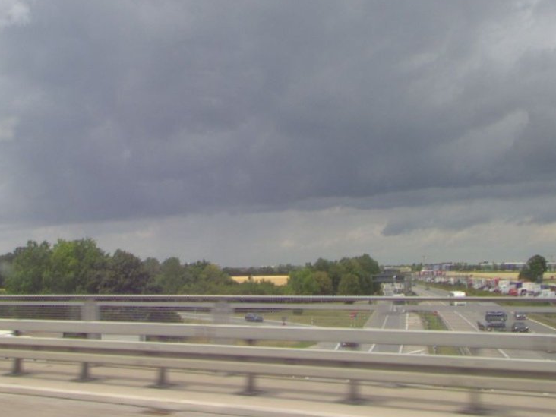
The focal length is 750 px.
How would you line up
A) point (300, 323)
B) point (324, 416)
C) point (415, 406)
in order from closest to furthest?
point (324, 416), point (415, 406), point (300, 323)

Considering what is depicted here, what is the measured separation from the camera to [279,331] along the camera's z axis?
29.6ft

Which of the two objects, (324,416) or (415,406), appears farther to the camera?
(415,406)

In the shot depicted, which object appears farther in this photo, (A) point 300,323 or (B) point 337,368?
(A) point 300,323

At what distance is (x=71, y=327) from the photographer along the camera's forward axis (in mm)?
10357

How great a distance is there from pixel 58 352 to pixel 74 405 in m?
1.42

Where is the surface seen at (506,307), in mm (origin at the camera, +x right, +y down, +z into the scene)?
(2637, 1129, 9090)

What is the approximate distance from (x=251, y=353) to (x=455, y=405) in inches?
92.4

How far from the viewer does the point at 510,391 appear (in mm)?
7679

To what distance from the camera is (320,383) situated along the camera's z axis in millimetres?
9850

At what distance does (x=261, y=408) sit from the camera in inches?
326

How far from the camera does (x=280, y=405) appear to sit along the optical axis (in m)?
8.52

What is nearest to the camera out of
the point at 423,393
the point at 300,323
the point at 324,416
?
the point at 324,416

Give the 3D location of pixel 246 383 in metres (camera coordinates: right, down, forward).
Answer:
(-0.40, 2.09, 9.14)

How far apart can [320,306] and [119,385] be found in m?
2.89

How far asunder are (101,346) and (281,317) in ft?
8.21

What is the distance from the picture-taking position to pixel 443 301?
9.29m

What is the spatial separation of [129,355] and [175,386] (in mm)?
741

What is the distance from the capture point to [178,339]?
35.4 ft

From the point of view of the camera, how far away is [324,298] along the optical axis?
390 inches

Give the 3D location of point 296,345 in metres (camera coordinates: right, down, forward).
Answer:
(0.23, 1.76, 9.91)

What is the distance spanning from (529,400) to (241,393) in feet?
10.7

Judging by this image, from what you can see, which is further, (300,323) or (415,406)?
(300,323)
